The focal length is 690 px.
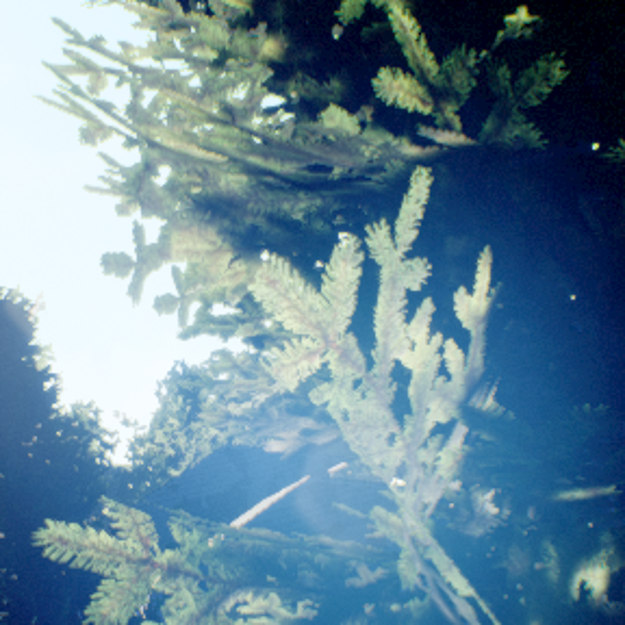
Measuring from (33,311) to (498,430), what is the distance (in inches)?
916

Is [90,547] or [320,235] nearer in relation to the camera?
[90,547]

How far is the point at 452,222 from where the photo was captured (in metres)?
3.68

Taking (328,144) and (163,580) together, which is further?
(328,144)

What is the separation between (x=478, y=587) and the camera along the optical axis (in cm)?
351

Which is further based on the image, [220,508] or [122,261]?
[220,508]

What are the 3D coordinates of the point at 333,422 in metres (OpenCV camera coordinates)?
(0.11, 0.78, 4.89)

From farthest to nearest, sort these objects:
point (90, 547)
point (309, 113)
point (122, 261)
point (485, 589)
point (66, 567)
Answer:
1. point (66, 567)
2. point (309, 113)
3. point (122, 261)
4. point (485, 589)
5. point (90, 547)

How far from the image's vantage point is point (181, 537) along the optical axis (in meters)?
2.97

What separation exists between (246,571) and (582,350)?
2150 mm

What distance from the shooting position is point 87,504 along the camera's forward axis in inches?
830

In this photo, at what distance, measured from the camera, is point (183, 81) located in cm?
577

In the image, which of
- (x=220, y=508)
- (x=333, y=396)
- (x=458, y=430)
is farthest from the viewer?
(x=220, y=508)

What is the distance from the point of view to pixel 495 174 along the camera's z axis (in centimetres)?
335

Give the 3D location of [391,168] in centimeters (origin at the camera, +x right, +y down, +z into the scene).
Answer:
(34, -66, 350)

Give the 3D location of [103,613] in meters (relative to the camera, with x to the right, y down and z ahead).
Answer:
(-0.86, 1.25, 2.66)

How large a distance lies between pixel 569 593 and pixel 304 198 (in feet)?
7.88

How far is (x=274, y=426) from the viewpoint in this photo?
17.0 ft

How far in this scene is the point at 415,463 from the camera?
9.00 ft

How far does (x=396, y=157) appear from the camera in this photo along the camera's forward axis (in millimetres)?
3459

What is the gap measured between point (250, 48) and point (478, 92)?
4.48ft

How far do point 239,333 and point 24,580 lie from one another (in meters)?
19.0

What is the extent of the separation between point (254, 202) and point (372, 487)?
74.9 feet
